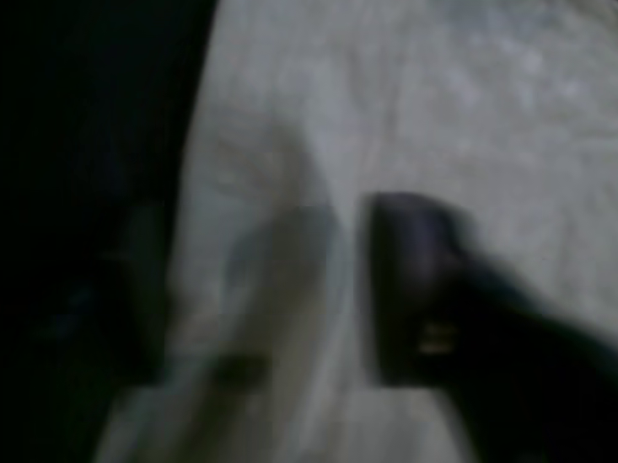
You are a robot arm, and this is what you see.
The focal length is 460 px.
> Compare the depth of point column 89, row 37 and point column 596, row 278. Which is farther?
It would be point column 596, row 278.
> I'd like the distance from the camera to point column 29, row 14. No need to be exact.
Estimated at 0.10 metres.
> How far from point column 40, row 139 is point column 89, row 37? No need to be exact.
~0.03 metres
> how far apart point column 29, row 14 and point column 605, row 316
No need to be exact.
The distance is about 0.18 metres.
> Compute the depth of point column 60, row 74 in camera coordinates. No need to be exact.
Looks like 0.10 metres.
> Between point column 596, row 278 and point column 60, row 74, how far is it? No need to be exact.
Somewhere around 0.16 metres.
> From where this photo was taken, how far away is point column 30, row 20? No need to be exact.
0.10 metres.
